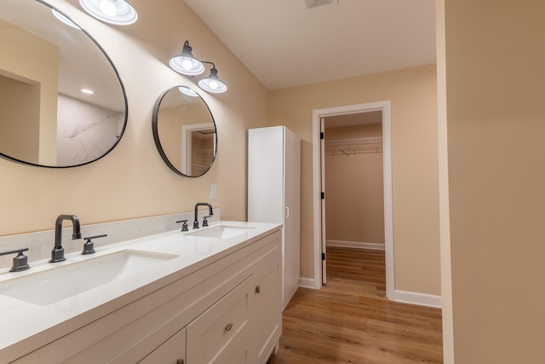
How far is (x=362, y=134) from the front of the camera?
4570 mm

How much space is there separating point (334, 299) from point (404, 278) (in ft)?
2.57

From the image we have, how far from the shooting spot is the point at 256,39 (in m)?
2.08

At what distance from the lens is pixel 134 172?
1269mm

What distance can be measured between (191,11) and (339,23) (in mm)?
1153

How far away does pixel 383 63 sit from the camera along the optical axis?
8.12 ft

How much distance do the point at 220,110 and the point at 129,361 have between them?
181 centimetres

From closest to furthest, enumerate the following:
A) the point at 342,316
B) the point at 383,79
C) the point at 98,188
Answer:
the point at 98,188 → the point at 342,316 → the point at 383,79

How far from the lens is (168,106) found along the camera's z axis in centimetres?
148

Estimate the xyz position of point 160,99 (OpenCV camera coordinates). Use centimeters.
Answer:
(-69, -51, 143)

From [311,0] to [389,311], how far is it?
109 inches

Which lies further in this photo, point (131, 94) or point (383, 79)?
point (383, 79)

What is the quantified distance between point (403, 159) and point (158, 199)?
95.9 inches

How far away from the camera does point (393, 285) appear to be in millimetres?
2525

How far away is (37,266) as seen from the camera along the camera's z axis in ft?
2.68

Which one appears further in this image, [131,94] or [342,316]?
[342,316]

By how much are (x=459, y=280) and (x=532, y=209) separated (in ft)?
1.32

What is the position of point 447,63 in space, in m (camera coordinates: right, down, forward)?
(0.77, -0.52, 1.02)

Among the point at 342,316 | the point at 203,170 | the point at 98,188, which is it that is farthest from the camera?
the point at 342,316

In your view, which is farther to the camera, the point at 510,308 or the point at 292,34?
the point at 292,34

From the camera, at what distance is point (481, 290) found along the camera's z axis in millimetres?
971

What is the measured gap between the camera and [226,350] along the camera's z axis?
102 centimetres

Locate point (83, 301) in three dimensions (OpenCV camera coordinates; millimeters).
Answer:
(-445, 281, 550)
